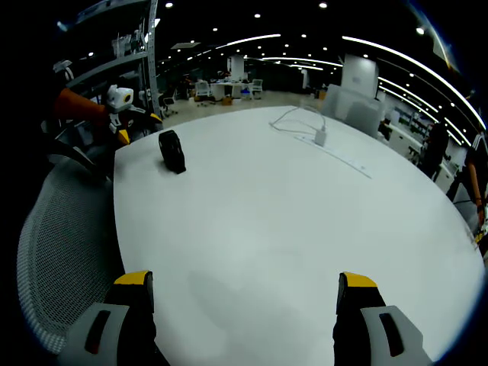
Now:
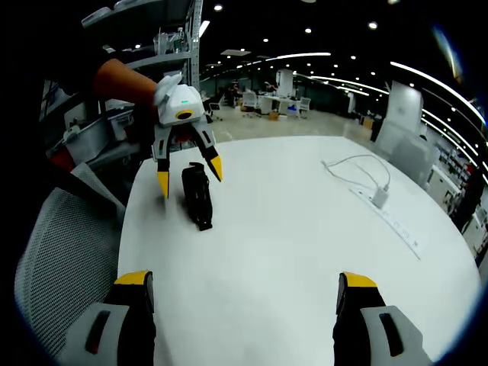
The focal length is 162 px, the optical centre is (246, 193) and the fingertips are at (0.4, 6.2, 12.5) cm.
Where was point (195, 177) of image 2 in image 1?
[169, 135]
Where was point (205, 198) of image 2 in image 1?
[179, 151]
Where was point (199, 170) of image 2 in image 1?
[170, 131]
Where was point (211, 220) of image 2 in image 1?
[184, 167]
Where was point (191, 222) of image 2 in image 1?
[169, 172]
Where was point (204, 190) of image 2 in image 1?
[177, 144]
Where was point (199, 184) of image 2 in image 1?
[173, 139]
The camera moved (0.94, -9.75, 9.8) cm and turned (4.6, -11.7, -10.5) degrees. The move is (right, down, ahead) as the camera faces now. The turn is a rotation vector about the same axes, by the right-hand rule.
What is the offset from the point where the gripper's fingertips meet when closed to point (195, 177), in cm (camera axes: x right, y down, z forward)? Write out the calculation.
In image 1: (169, 135)
Lens distortion: too large to triangulate
Depth by eye ≈ 27.4 cm
Right of the camera ≈ -8.9 cm
Down from the camera ≈ -2.9 cm
Offset = (right, down, depth) − fingertips = (-8.9, -2.9, 27.4) − (0.4, 6.2, 12.5) = (-9.3, -9.1, 14.9) cm
Between the fingers? no
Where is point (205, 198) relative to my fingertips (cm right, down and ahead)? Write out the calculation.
In image 1: (179, 151)
Lens distortion: too large to triangulate
Depth by eye ≈ 27.6 cm
Right of the camera = (x − centre x) × depth ÷ focal length = (205 − 246) × 27.6 ÷ 162 = -7.0 cm
Down from the camera = (y − centre y) × depth ÷ focal length = (198 − 193) × 27.6 ÷ 162 = 0.9 cm
Offset = (right, down, depth) − fingertips = (-7.0, 0.9, 27.6) − (0.4, 6.2, 12.5) = (-7.4, -5.3, 15.1) cm
Between the fingers? no
